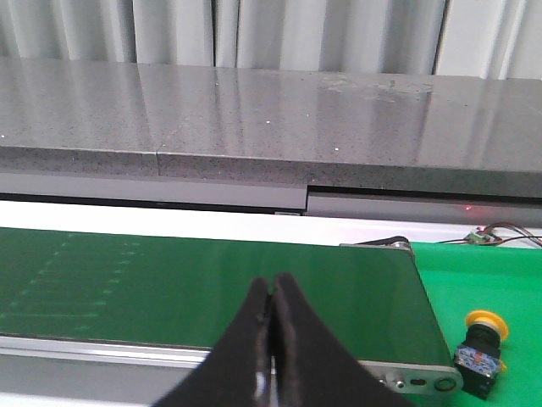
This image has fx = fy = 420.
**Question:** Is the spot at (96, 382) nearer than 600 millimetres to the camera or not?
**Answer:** Yes

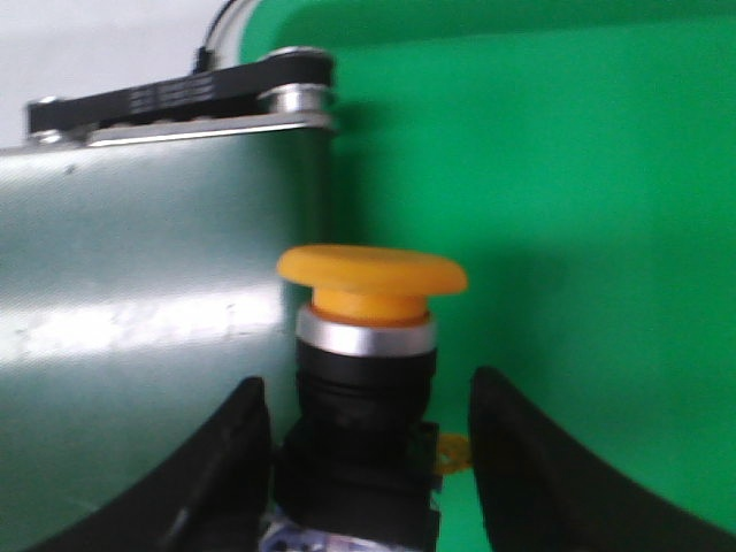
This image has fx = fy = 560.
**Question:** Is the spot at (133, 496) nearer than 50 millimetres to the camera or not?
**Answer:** No

